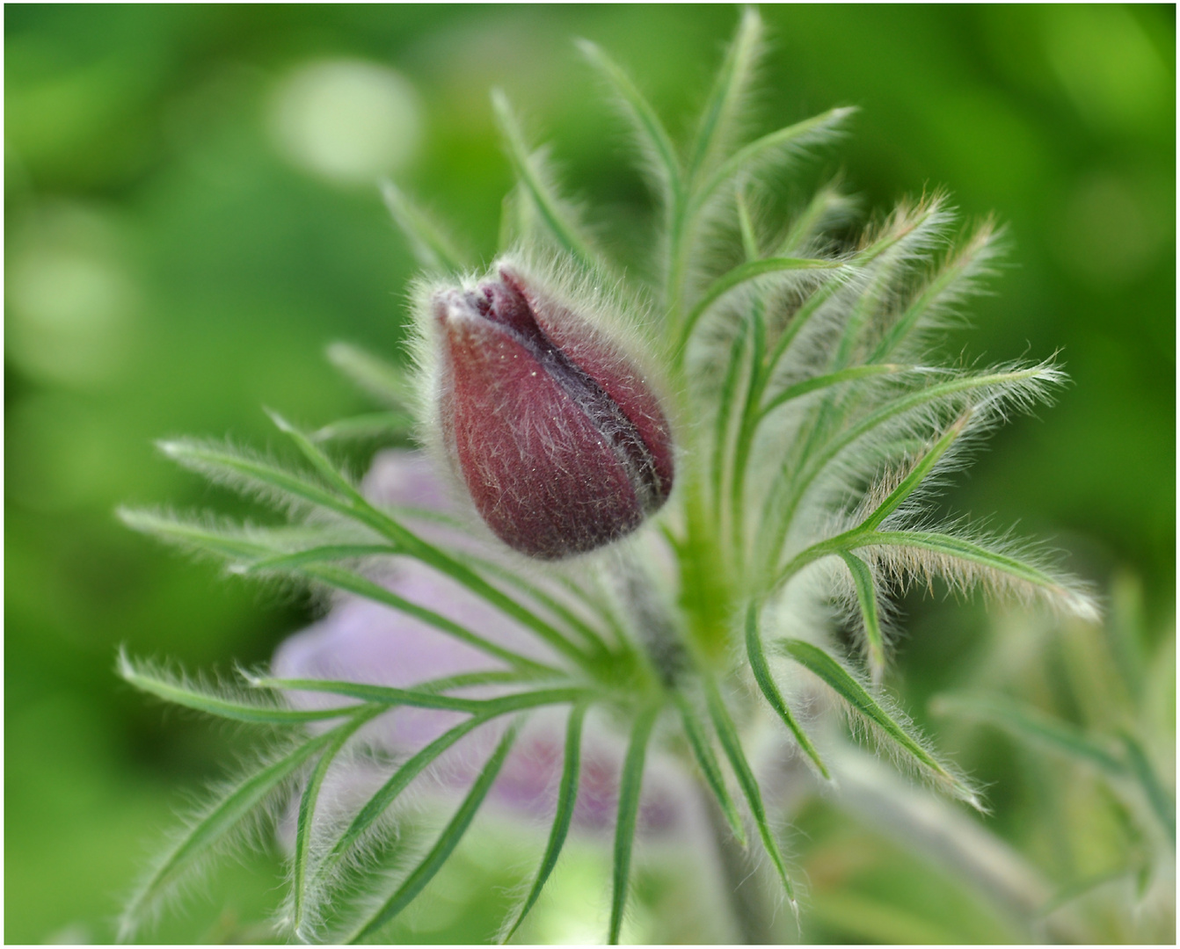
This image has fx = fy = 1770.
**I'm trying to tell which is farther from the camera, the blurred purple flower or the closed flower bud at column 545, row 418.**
For the blurred purple flower versus the closed flower bud at column 545, row 418, the deeper object is the blurred purple flower.

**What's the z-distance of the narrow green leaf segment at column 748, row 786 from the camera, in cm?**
In camera coordinates, the narrow green leaf segment at column 748, row 786 has a depth of 13.1 cm.

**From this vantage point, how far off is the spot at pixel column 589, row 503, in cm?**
The spot at pixel column 589, row 503 sits 13.3 cm from the camera.

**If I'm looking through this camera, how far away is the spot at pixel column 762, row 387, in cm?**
The depth of the spot at pixel column 762, row 387 is 14.7 cm.

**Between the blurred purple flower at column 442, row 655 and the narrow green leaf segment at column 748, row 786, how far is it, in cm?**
The real-world distance between the narrow green leaf segment at column 748, row 786 and the blurred purple flower at column 442, row 655 is approximately 4.7 cm.

